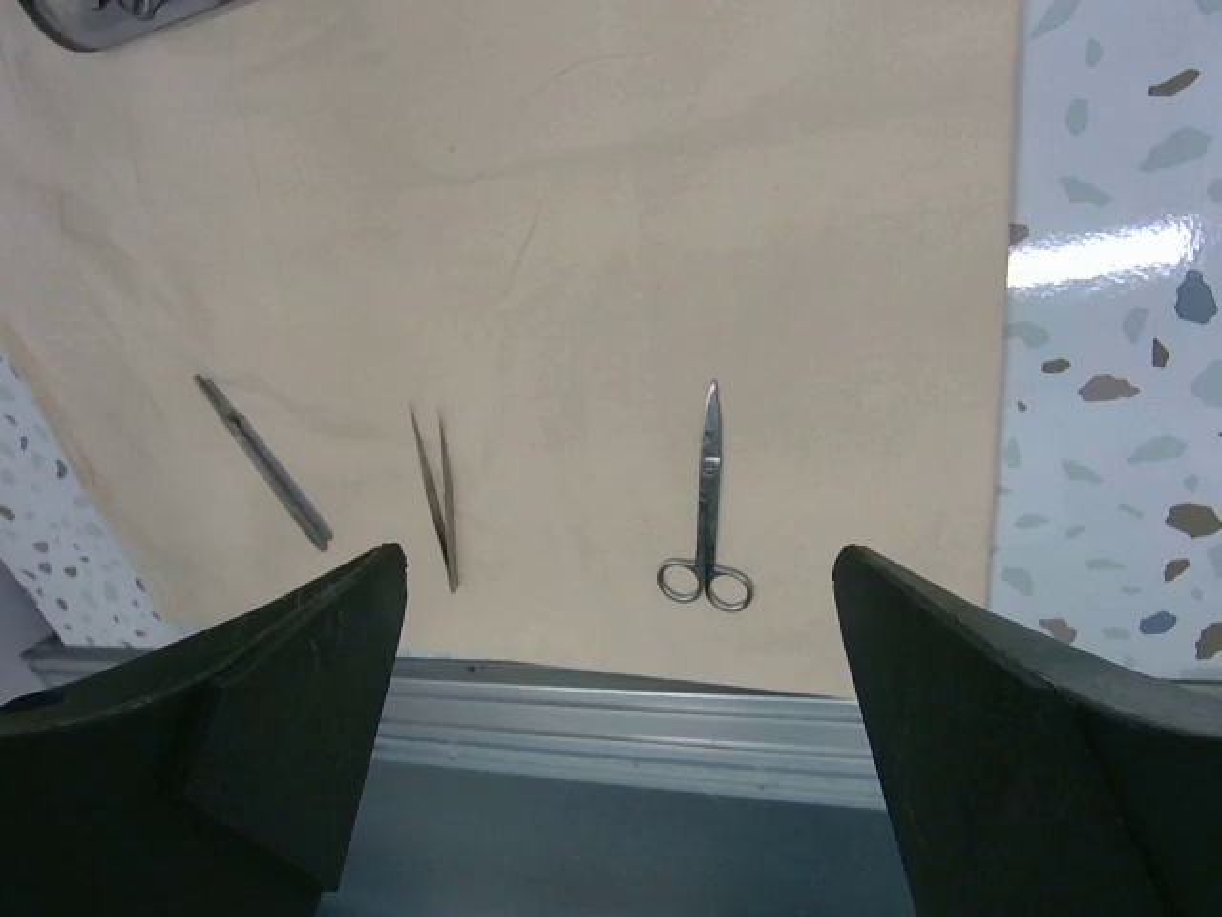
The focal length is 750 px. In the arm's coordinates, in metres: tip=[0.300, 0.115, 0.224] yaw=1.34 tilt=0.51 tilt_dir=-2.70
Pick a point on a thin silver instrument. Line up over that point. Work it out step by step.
Thin silver instrument: at (235, 421)
Spot straight below the gripper: (782, 297)
Offset right in the image ≈ -0.331 m
Offset up in the image ≈ -0.109 m
Image right, in the arm's axes = (cos(yaw), sin(yaw)) = (cos(1.34), sin(1.34)) = (0.229, 0.973)
Image up, in the arm's axes = (-sin(yaw), cos(yaw)) = (-0.973, 0.229)
Move = offset right * image right + offset up * image up = -0.331 * (0.229, 0.973) + (-0.109) * (-0.973, 0.229) = (0.030, -0.347) m
Goal = tip + move = (0.300, 0.115) + (0.030, -0.347) = (0.330, -0.232) m
Distance to move = sqrt(0.030^2 + (-0.347)^2) = 0.348 m
Lined up before moving (within 0.02 m)? 0.348 >= 0.02, so no
